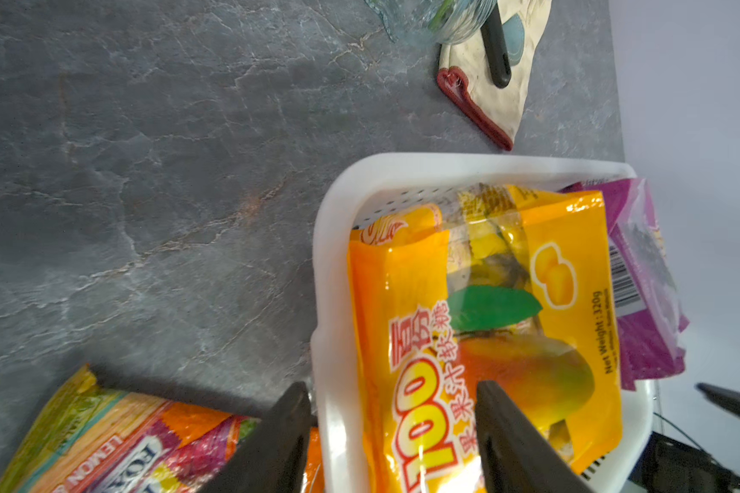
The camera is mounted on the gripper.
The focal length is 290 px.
**from the fingertips, is the fruit bag at (105, 440) under 10 centimeters away**
No

**How far are the pincers' tips from the white basket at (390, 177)? Answer in centimeters.**
7.8

